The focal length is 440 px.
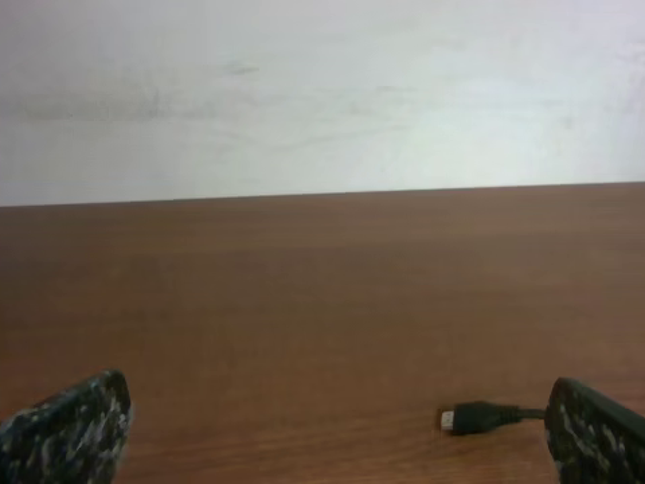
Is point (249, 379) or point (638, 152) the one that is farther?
point (638, 152)

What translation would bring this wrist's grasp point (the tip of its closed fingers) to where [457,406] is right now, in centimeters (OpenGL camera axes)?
(8.6, -7.7, -19.2)

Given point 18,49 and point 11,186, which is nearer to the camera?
point 18,49

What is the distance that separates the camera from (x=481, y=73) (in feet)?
1.84

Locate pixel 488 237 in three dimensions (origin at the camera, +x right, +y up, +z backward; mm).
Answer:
(198, 6, -511)

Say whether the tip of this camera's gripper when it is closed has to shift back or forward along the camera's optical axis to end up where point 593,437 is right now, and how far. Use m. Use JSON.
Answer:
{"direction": "back", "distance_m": 0.018}

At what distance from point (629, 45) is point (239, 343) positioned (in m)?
0.62

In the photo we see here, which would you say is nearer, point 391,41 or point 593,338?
point 593,338

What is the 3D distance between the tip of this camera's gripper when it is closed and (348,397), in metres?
0.23

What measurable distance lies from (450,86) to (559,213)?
0.22m

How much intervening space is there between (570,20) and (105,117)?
0.60 meters

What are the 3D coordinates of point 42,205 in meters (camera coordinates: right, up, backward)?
(-0.379, 0.050, -0.608)

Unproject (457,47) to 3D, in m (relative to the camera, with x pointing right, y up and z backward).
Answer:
(0.172, 0.248, -0.546)

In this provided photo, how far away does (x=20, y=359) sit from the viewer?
35.4 centimetres

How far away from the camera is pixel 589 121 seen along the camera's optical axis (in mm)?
602

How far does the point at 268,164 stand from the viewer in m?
0.60

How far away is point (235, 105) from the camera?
564 mm

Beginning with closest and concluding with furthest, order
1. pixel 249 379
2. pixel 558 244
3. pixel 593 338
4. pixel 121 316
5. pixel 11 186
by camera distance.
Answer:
pixel 249 379 → pixel 593 338 → pixel 121 316 → pixel 558 244 → pixel 11 186

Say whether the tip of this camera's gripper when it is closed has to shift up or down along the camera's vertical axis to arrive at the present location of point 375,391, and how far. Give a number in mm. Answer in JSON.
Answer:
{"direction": "down", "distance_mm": 75}

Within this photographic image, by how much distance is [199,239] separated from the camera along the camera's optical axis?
0.52 meters

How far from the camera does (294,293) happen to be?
0.42 m

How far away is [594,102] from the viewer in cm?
59.0

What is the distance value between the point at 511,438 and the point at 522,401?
0.04 metres

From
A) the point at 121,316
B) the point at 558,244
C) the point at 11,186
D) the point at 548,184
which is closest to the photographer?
the point at 121,316

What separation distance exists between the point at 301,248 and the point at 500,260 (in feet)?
0.72

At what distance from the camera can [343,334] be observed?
371 millimetres

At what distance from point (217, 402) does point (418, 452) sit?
0.14 meters
